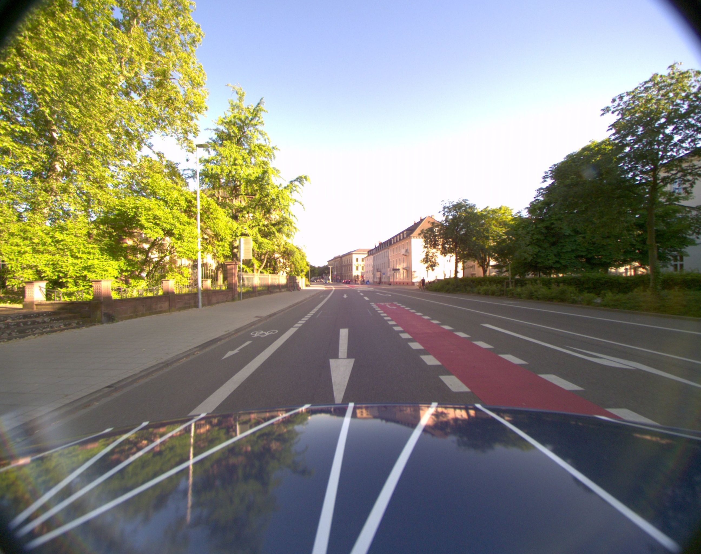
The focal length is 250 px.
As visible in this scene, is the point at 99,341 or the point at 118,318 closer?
the point at 99,341

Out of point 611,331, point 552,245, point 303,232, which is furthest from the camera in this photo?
point 303,232

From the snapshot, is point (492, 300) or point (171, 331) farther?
point (492, 300)

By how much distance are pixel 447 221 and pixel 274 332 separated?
77.6 feet

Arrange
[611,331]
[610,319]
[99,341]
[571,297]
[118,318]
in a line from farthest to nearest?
1. [571,297]
2. [610,319]
3. [118,318]
4. [611,331]
5. [99,341]

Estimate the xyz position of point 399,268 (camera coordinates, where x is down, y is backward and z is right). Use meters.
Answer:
(-2.78, -59.78, 11.42)

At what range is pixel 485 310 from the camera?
12204mm

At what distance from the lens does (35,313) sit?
320 inches

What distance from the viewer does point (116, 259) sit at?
12.1 m

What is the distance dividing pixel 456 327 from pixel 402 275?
2210 inches

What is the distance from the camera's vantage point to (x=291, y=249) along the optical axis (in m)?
33.6

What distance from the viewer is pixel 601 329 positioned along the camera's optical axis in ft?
25.3

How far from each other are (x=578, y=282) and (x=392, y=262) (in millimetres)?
53851

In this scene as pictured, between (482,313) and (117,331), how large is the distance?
13.7 metres

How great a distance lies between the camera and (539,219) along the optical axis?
25.2 meters

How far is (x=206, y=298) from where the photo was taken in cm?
1403

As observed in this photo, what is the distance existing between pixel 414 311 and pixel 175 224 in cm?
1212

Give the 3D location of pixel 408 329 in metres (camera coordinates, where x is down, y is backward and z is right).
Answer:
(1.60, -7.88, 1.82)

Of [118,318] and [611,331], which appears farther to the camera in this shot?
[118,318]

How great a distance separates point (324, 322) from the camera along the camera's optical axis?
32.1 ft

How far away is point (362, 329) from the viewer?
8.17 meters

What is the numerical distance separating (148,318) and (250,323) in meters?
4.48

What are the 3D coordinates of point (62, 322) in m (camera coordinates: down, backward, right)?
(1.33, -7.74, -9.10)
